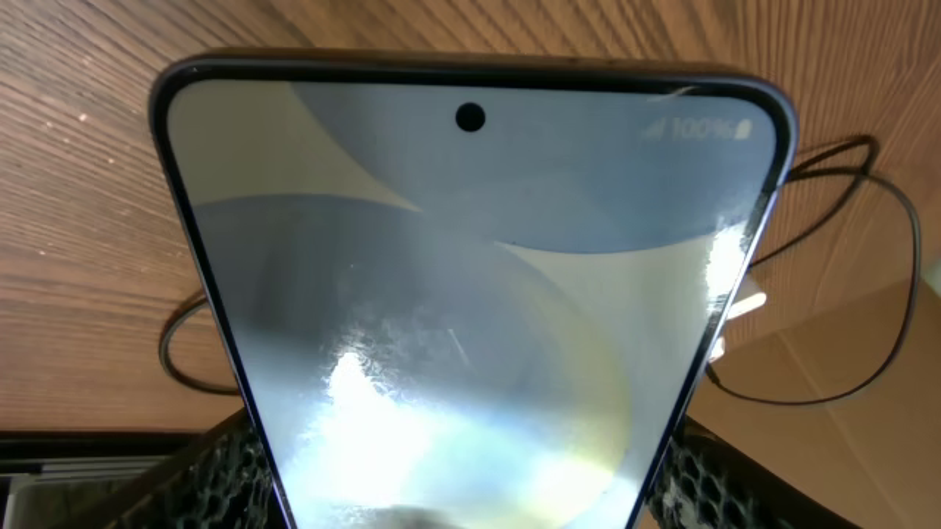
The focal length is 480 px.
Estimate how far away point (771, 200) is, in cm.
6.0
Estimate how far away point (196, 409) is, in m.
0.380
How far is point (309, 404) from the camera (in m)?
0.082
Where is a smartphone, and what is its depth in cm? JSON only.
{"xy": [475, 219], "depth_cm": 6.3}
